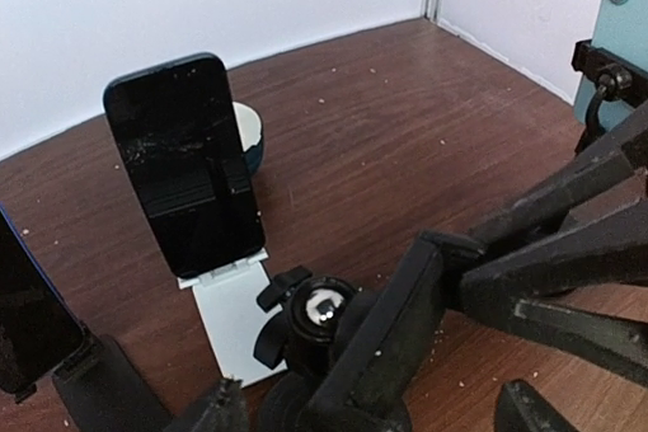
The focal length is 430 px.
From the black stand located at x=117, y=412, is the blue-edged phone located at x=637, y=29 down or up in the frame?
Up.
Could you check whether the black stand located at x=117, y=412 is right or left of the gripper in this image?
Left.
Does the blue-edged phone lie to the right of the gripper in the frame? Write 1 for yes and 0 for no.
1
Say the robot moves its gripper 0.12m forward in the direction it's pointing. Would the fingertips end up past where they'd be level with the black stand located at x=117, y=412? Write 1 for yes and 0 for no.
1
